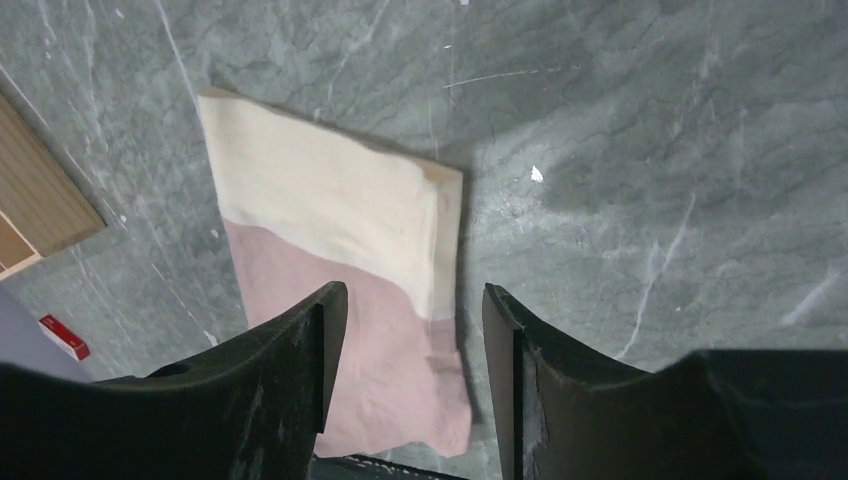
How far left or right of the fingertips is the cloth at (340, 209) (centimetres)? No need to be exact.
Roughly 4 cm to the left.
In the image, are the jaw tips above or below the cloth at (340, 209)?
In the image, the jaw tips are below the cloth at (340, 209).
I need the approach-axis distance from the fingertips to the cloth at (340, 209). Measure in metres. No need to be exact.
That'd be 0.07 m.
